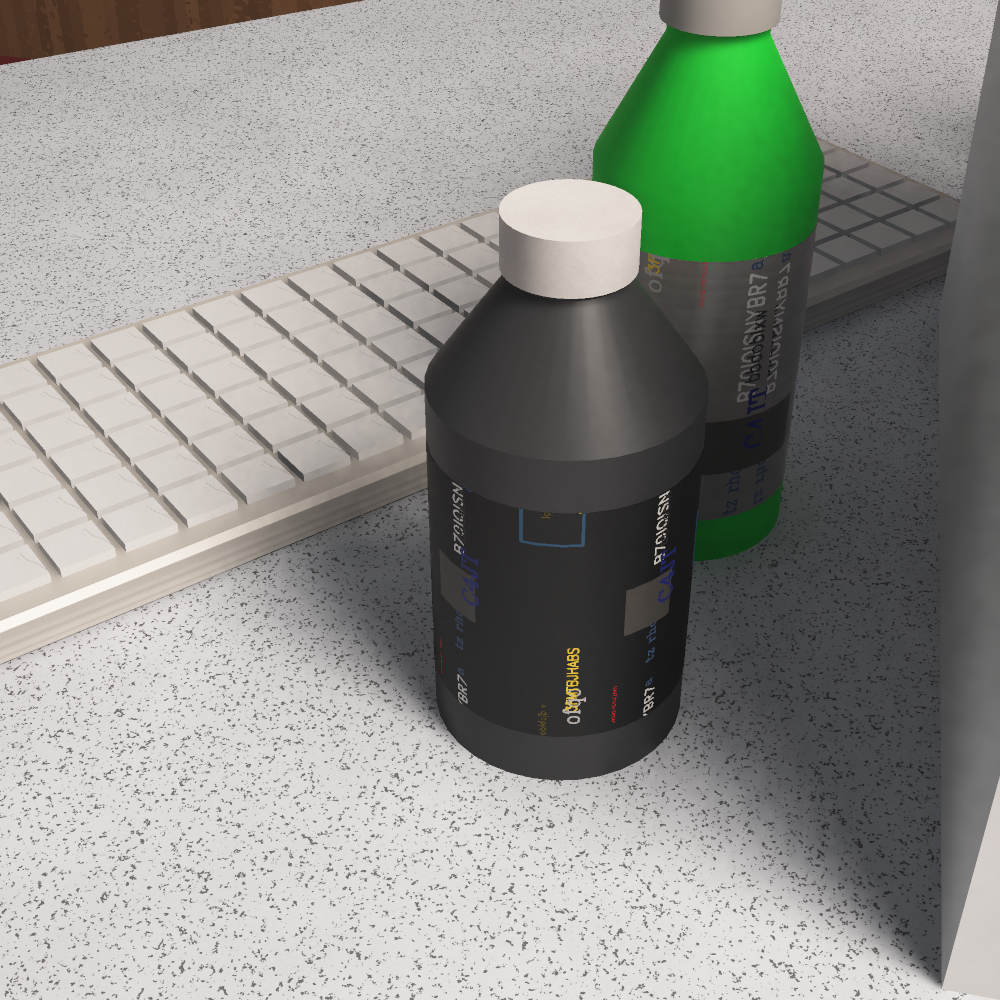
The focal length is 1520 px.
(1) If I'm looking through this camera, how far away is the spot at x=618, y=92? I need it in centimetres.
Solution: Looks like 73.6 centimeters.
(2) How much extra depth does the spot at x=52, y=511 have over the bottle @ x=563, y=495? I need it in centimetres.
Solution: It's 11.3 centimeters farther away.
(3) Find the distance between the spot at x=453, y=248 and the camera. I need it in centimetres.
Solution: Approximately 56.7 centimeters.
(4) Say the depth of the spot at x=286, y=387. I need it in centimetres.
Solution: Approximately 48.8 centimeters.
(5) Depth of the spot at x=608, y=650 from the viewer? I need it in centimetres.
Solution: Estimated at 34.9 centimeters.
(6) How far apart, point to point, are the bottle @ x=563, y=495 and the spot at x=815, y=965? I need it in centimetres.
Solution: approx 11.6 centimeters
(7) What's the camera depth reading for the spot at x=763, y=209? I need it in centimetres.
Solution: Somewhere near 37.8 centimeters.
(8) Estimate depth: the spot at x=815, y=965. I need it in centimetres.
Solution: Its depth is about 32.9 centimeters.
